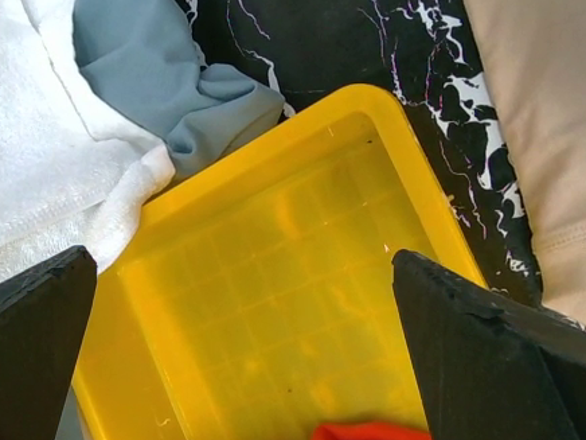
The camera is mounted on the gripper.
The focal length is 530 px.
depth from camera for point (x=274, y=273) about 31.7 cm
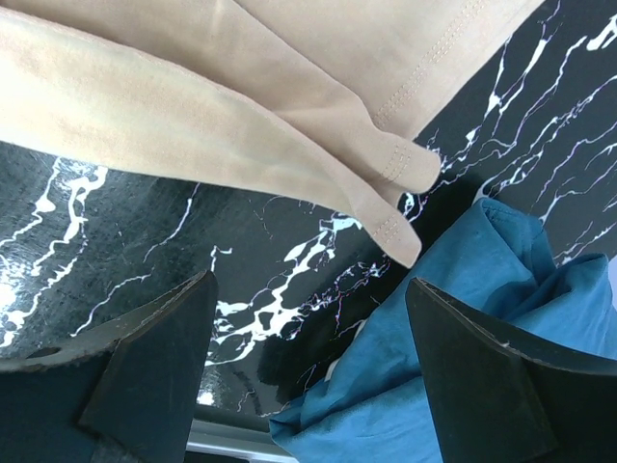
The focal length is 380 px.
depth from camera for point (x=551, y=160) about 24.7 cm
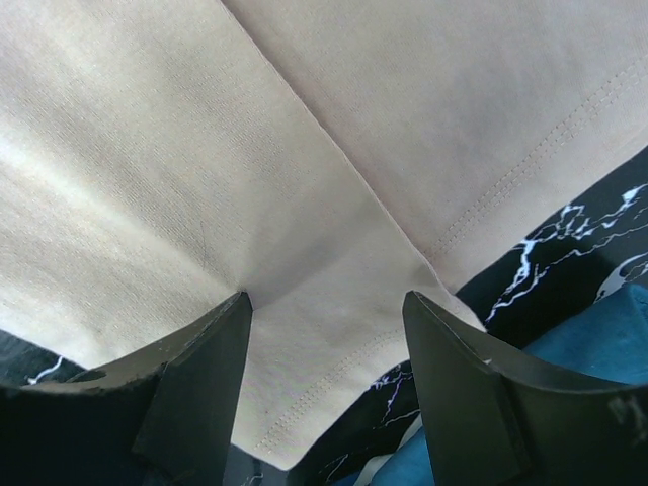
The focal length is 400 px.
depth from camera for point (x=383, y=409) about 21.2 cm
